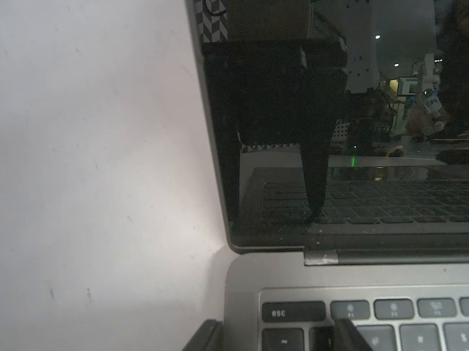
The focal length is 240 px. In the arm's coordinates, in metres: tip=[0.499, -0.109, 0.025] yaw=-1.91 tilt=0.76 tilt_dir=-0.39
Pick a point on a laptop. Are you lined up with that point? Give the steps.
Laptop: at (421, 280)
Spot straight below the gripper: (256, 314)
Gap right in the image ~ 0.075 m
Gap up in the image ~ 0.012 m
Image right, in the arm's axes = (cos(yaw), sin(yaw)) = (cos(-1.91), sin(-1.91)) = (-0.333, -0.943)
Image up, in the arm's axes = (-sin(yaw), cos(yaw)) = (0.943, -0.333)
Move = gap right * image right + gap up * image up = 0.075 * (-0.333, -0.943) + 0.012 * (0.943, -0.333) = (-0.014, -0.075) m
Goal = tip + move = (0.499, -0.109) + (-0.014, -0.075) = (0.485, -0.184) m
Distance to move = sqrt((-0.014)**2 + (-0.075)**2) = 0.076 m
Lined up (within 0.02 m)? 0.076 >= 0.02, so no
